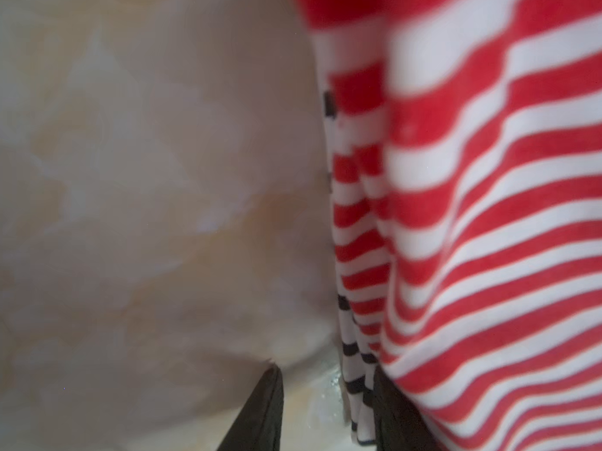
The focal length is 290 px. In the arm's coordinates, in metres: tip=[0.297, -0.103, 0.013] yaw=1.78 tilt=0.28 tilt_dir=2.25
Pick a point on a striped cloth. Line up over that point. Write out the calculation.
Striped cloth: pixel (533, 159)
Spot straight below the gripper: (315, 374)
Error right in the image ≈ 0.041 m
Error up in the image ≈ 0.071 m
Image right, in the arm's axes = (cos(yaw), sin(yaw)) = (cos(1.78), sin(1.78)) = (-0.208, 0.978)
Image up, in the arm's axes = (-sin(yaw), cos(yaw)) = (-0.978, -0.208)
Move = error right × image right + error up × image up = 0.041 × (-0.208, 0.978) + 0.071 × (-0.978, -0.208) = (-0.078, 0.025) m
New position = tip + move = (0.297, -0.103) + (-0.078, 0.025) = (0.219, -0.078) m
Distance to move = √((-0.078)² + 0.025²) = 0.082 m
Lined up already (within 0.02 m)? 0.082 ≥ 0.02, so no
